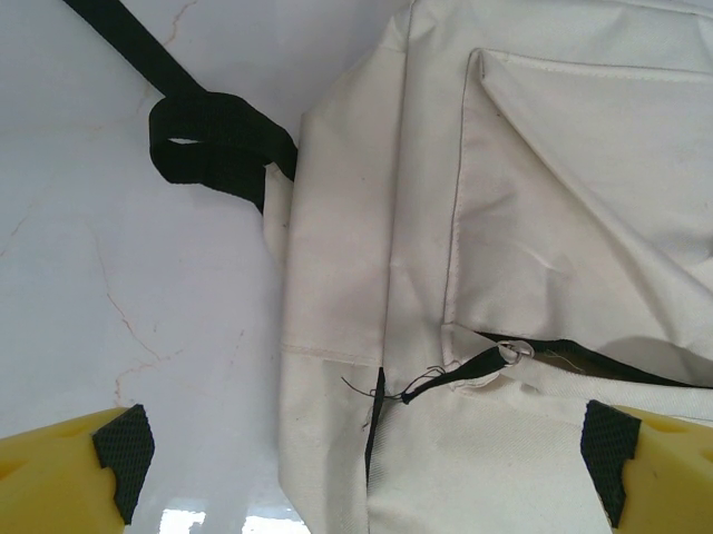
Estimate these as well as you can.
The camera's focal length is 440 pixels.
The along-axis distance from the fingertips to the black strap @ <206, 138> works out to fourteen centimetres.
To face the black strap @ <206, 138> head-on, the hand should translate seven centimetres left and four centimetres up.
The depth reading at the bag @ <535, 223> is twenty-one centimetres.
